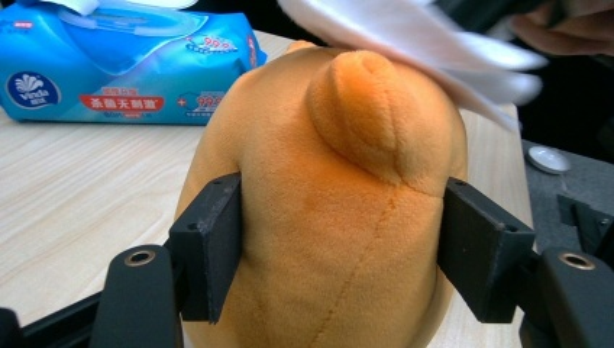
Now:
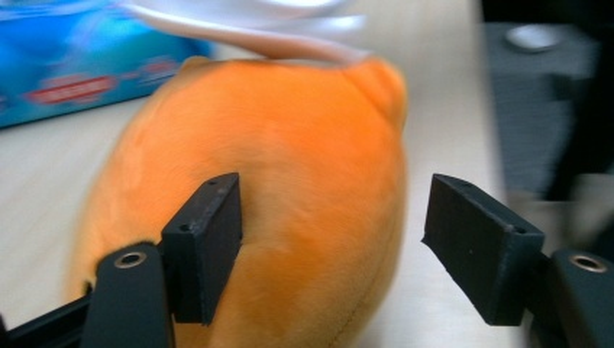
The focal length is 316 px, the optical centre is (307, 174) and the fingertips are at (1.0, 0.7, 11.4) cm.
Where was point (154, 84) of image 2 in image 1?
[198, 116]
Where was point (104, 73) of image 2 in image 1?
[157, 94]
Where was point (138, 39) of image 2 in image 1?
[200, 72]
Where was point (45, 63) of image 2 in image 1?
[106, 71]
